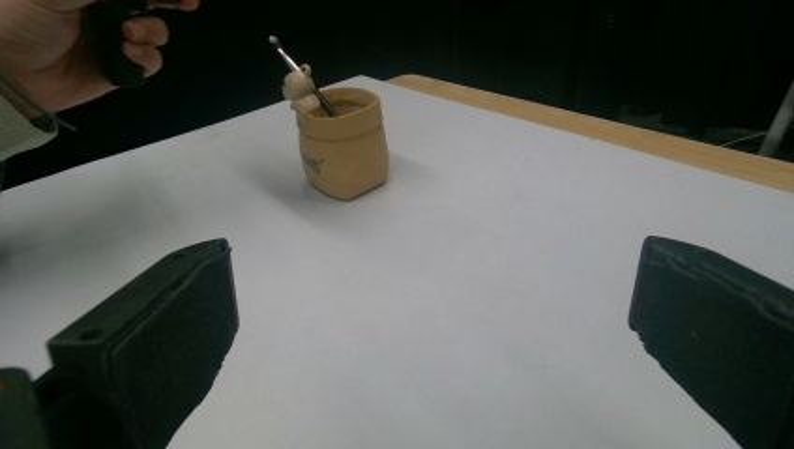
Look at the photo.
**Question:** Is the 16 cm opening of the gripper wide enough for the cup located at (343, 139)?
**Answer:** yes

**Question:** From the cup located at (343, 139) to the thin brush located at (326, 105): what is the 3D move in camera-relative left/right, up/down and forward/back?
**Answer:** 1.8 cm to the left; 3.6 cm up; 2.8 cm forward

